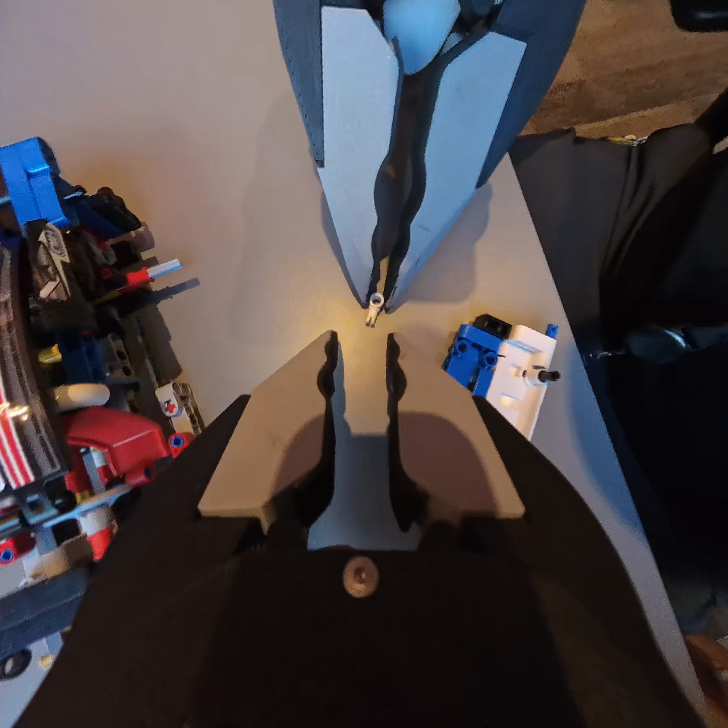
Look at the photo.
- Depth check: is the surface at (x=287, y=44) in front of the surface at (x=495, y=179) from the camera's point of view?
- Yes
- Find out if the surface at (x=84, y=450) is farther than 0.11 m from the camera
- Yes
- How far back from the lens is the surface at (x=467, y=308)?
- Approx. 0.168 m
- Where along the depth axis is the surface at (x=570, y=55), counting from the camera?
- Approx. 0.951 m
